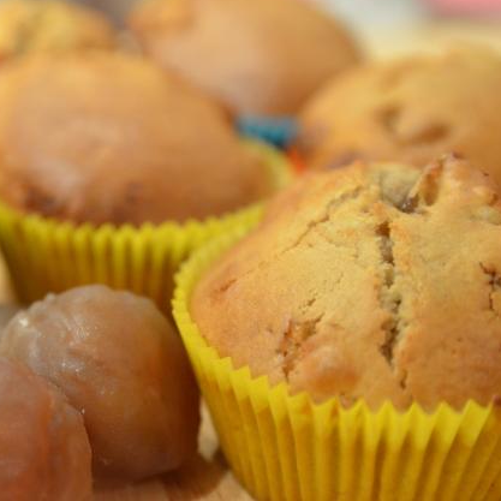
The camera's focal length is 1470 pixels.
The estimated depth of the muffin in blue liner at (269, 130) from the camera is 37.1 centimetres.
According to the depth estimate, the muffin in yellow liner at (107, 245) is 30.7 centimetres from the camera.
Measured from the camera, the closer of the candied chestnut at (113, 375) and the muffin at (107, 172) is the candied chestnut.
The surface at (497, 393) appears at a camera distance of 23.9 centimetres.
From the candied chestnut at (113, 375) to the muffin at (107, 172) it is 6.8 centimetres.
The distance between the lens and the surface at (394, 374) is 24.0 centimetres.
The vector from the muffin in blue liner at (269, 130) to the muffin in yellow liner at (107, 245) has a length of 8.0 centimetres.
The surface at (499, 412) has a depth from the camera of 23.7 centimetres.
